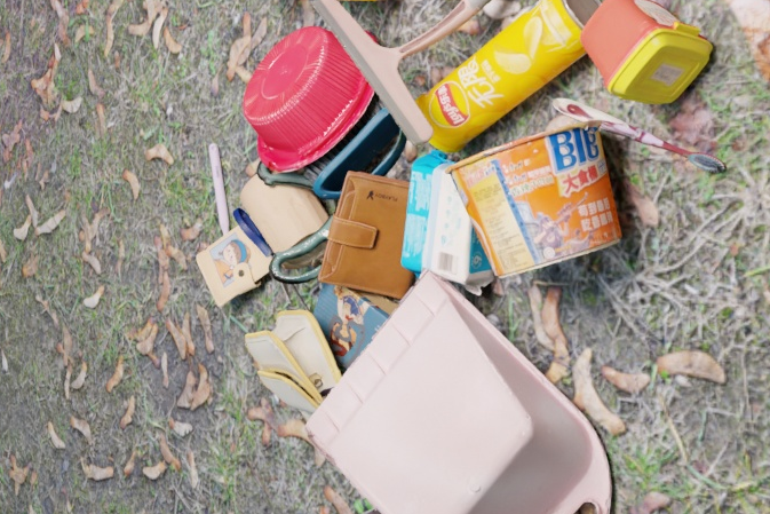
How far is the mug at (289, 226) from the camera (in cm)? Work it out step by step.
Edge pixels: (257, 173), (318, 258)
True size parallel to the image plane ≈ 12.5 cm
Size in the image = √((318 - 257)² + (258 - 173)²) = 105 px
Focal length ≈ 1050 px
Distance from the camera = focal length · true size / size in the image = 1050 · 12.5 / 105 = 125.0 cm
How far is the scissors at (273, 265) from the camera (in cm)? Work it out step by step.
Edge pixels: (235, 208), (293, 305)
True size parallel to the image plane ≈ 13.5 cm
Size in the image = √((293 - 235)² + (305 - 208)²) = 113 px
Distance from the camera = focal length · true size / size in the image = 1050 · 13.5 / 113 = 125.4 cm
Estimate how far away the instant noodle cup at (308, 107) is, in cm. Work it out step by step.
Edge pixels: (258, 157), (365, 79)
True size parallel to the image plane ≈ 15.1 cm
Size in the image = √((365 - 258)² + (157 - 79)²) = 132 px
Distance from the camera = focal length · true size / size in the image = 1050 · 15.1 / 132 = 120.1 cm
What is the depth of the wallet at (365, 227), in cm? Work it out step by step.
Edge pixels: (365, 172), (365, 293)
True size parallel to the image plane ≈ 13.1 cm
Size in the image = 293 - 172 = 121 px
Distance from the camera = focal length · true size / size in the image = 1050 · 13.1 / 121 = 113.7 cm
